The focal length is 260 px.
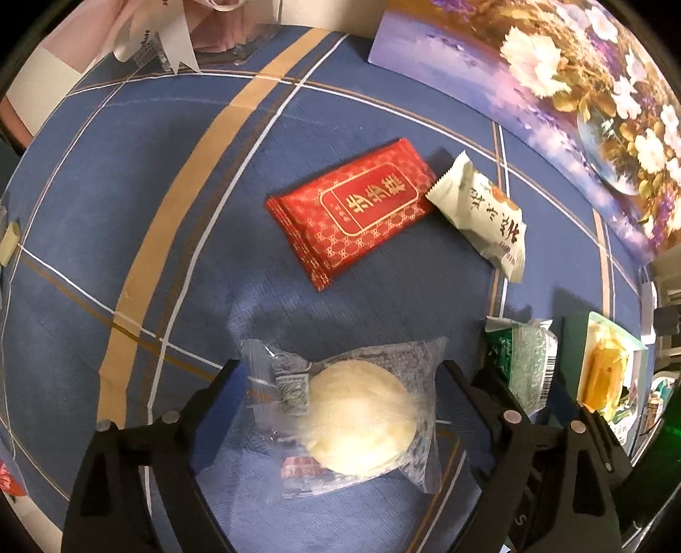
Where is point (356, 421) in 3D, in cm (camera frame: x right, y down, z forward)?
(0.8, 5.9, 10.9)

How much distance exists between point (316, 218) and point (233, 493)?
0.169 m

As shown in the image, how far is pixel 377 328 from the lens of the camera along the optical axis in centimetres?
14.3

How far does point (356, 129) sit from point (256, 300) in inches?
5.59

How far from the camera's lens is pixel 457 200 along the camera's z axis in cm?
15.1

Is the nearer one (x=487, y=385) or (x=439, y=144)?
(x=487, y=385)

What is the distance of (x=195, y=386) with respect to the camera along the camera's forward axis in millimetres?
121

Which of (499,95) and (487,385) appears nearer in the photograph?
(487,385)

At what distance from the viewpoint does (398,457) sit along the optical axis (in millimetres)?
110

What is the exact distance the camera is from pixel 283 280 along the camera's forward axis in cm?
14.0

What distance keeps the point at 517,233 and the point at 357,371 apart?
0.478ft

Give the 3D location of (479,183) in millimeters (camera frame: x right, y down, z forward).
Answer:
(99, -77, 154)

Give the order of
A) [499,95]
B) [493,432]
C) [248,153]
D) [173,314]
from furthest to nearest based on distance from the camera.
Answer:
[499,95], [248,153], [173,314], [493,432]

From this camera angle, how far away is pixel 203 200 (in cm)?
14.0

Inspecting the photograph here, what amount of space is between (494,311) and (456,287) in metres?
0.036

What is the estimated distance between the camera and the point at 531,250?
0.175m

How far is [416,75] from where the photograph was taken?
0.622ft
